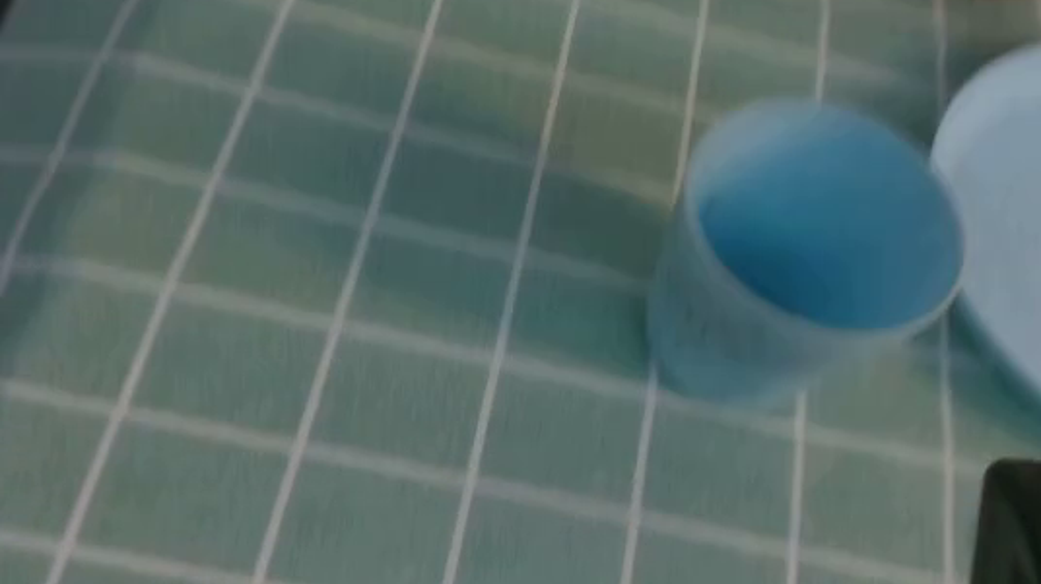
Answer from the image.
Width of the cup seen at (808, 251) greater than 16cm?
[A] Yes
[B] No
B

